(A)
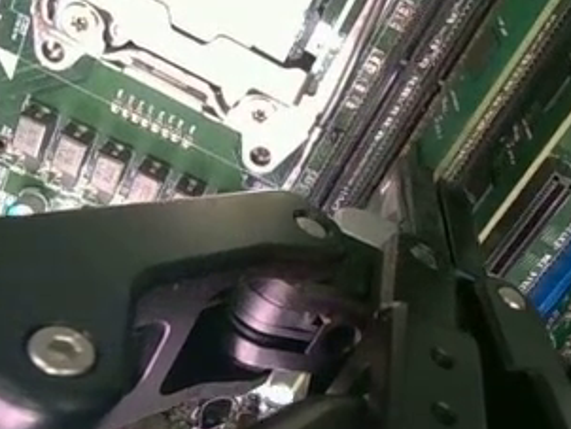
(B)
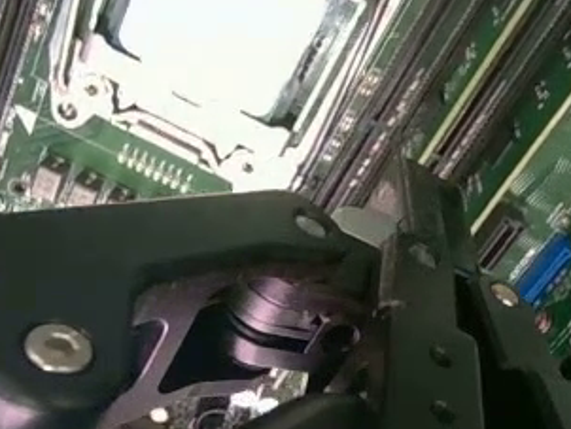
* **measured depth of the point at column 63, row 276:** 0.083 meters
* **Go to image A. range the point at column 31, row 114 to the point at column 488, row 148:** 0.114 meters
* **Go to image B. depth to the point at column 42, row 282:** 0.081 meters
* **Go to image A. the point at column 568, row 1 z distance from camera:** 0.162 meters
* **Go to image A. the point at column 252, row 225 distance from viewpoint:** 0.110 meters
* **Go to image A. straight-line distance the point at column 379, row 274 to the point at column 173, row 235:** 0.036 meters
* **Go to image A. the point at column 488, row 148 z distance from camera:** 0.181 meters
